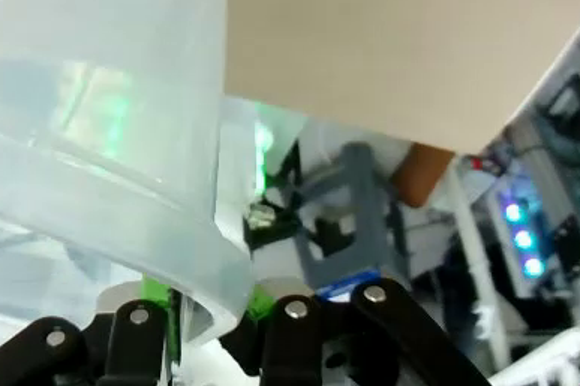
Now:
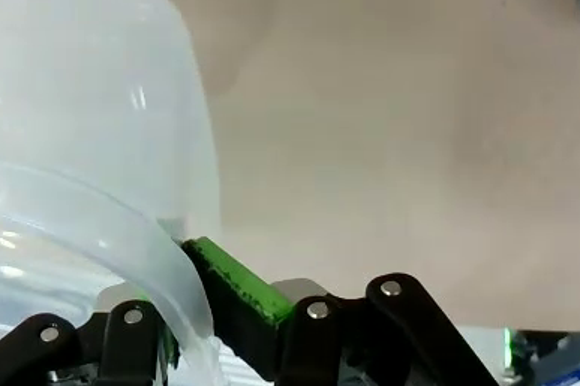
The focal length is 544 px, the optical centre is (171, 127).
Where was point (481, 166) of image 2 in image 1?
out of view
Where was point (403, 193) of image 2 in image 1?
out of view
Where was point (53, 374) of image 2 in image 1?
on the gripper
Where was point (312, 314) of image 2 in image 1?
on the gripper
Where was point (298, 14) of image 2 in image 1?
out of view
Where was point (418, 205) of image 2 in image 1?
out of view
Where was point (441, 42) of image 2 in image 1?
out of view
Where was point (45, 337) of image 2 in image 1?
on the gripper
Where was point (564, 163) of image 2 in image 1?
out of view
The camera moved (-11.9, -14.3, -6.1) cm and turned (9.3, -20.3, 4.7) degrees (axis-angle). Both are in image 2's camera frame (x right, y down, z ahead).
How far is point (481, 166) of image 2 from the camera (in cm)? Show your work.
Match in image 1: out of view, so can't triangulate
Estimated depth ≈ 28.5 cm
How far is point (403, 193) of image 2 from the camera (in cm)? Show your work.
Match in image 1: out of view, so can't triangulate
Estimated depth ≈ 31.1 cm
